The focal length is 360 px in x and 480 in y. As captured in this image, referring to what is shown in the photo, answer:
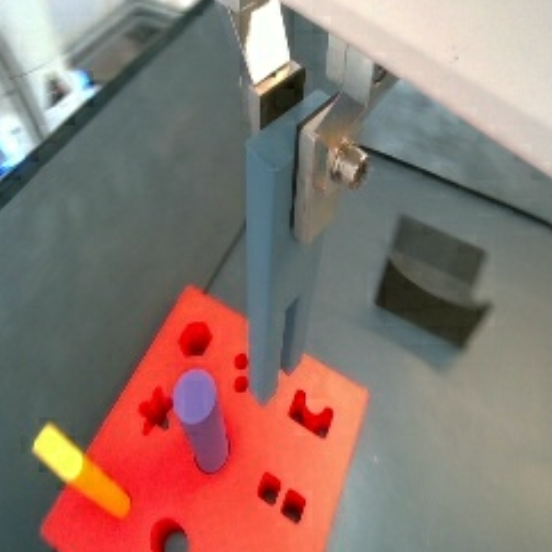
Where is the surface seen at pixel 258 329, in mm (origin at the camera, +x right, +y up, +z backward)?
(-9, -21, -186)

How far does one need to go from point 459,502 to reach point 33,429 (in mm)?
435

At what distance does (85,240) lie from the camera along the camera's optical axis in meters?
0.39

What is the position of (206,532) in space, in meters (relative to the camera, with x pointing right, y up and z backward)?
(-0.062, -0.171, -0.314)

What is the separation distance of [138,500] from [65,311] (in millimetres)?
164

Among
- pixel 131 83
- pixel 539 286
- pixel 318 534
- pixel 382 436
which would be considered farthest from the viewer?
pixel 539 286

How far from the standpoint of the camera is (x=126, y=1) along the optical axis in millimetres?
942

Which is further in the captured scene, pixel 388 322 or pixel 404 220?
pixel 404 220

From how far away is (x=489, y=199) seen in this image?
0.58 meters

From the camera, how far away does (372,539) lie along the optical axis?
0.36 m

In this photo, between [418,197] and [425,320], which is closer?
[425,320]

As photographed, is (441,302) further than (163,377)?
Yes

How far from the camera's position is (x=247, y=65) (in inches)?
4.55

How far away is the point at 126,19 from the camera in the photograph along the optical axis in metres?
0.91

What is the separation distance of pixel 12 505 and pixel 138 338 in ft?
0.53

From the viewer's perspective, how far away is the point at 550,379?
43.7cm

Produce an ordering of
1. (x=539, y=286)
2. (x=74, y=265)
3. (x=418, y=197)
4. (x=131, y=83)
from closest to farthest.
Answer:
(x=74, y=265), (x=131, y=83), (x=539, y=286), (x=418, y=197)

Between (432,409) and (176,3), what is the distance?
942 mm

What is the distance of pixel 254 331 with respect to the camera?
0.627 ft

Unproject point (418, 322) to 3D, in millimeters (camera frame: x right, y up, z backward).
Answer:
(185, -45, -465)

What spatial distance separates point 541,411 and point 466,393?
0.08m

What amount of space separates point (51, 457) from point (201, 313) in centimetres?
19.7

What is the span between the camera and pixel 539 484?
1.253ft
